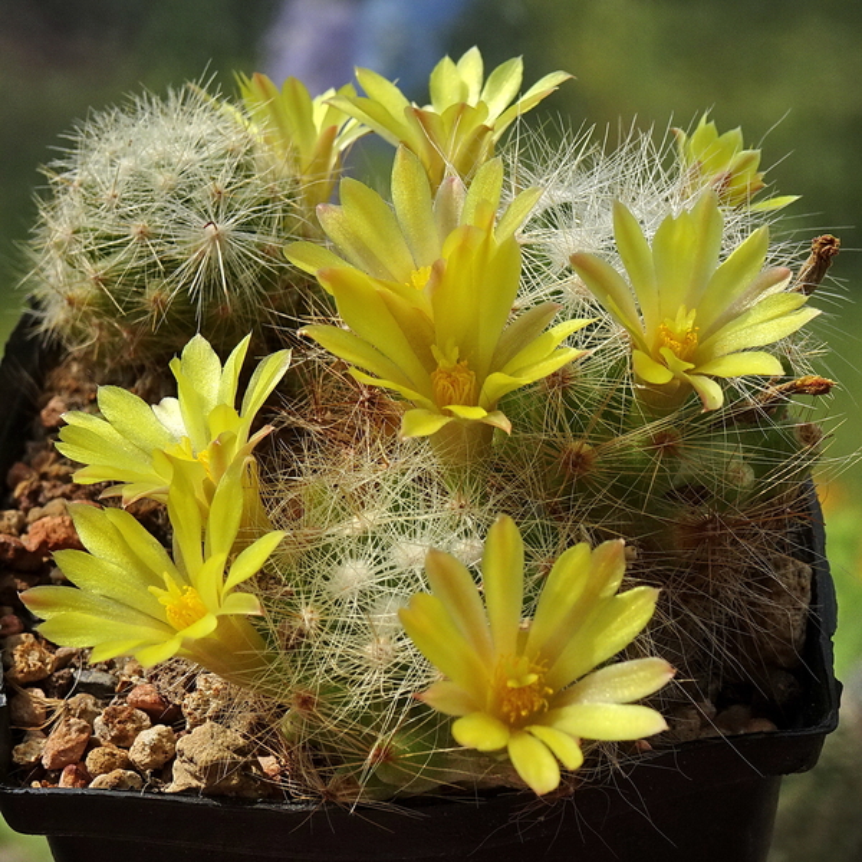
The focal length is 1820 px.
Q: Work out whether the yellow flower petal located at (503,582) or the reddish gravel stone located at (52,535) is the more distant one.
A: the reddish gravel stone
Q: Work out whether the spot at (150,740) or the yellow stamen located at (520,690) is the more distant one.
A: the spot at (150,740)
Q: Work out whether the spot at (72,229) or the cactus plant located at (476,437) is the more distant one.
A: the spot at (72,229)
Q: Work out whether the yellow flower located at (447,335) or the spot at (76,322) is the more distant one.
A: the spot at (76,322)
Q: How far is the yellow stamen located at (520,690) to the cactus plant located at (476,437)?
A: 26 mm
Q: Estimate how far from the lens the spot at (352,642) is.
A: 152 mm
